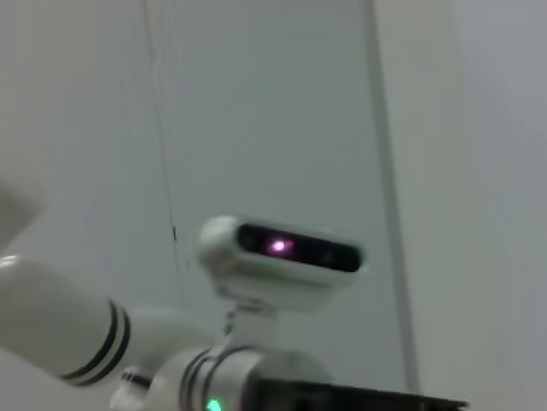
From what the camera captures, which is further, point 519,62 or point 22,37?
point 22,37

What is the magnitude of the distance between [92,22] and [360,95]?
441mm

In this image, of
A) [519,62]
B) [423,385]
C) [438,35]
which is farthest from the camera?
[423,385]

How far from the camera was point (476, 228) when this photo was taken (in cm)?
111.1

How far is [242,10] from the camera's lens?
144.6 centimetres

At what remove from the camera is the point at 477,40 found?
1041mm

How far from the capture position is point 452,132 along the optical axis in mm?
1145

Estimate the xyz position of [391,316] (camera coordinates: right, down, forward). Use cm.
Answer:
(19.4, 18.3, 144.7)

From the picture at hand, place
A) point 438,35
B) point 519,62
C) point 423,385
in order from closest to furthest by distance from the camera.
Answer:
1. point 519,62
2. point 438,35
3. point 423,385

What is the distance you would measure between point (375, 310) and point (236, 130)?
1.221 ft

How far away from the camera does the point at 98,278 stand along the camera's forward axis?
142.8 cm

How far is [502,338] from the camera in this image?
106.5cm

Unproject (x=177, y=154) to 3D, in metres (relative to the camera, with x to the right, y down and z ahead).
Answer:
(-0.154, -0.082, 1.435)

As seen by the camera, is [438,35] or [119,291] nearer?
[438,35]

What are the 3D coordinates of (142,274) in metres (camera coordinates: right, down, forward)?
(-0.211, 0.111, 1.430)

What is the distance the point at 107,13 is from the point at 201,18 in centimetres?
14.7

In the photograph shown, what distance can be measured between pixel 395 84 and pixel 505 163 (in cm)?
37.6

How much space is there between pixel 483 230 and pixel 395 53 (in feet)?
1.187

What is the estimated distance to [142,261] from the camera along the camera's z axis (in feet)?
4.693

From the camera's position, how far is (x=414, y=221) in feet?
4.384

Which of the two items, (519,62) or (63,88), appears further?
(63,88)

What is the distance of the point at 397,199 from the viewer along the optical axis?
140.1 cm

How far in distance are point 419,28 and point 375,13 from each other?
0.199 m
